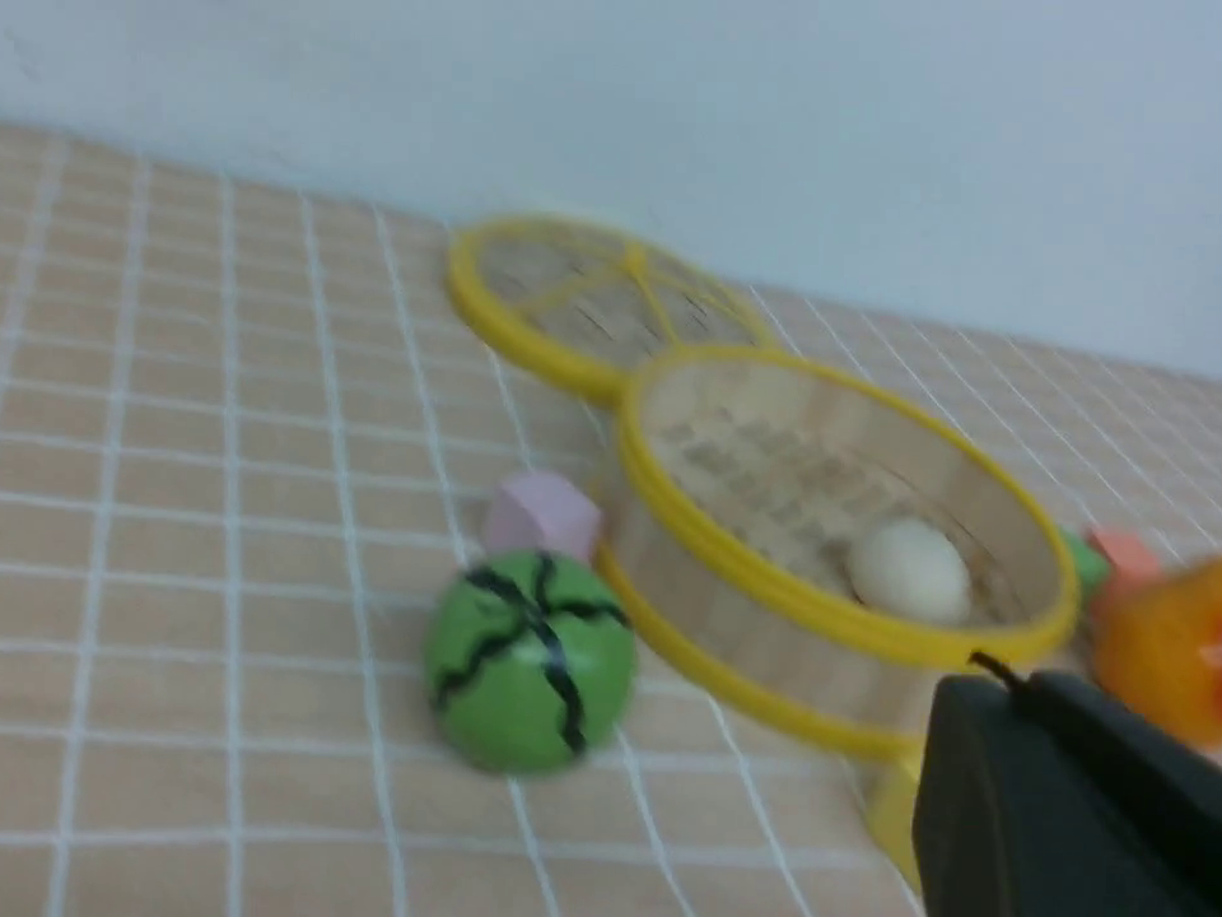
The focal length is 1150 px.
Edge to edge, the watermelon spans 7.0 cm.
Looking through the camera, the watermelon is about 36.9 cm away.
